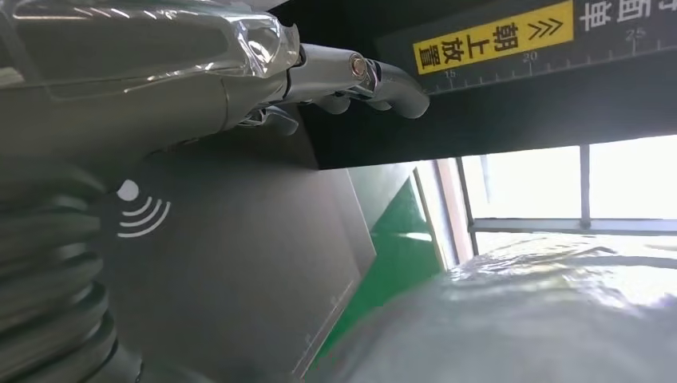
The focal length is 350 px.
Report the depth value at the spot at (433, 82). Answer: ~10.7 inches
Report the depth value at the spot at (387, 55). Answer: ~10.8 inches
I want to know how far the spot at (433, 82) is from the spot at (387, 55). Answer: ~1.7 inches
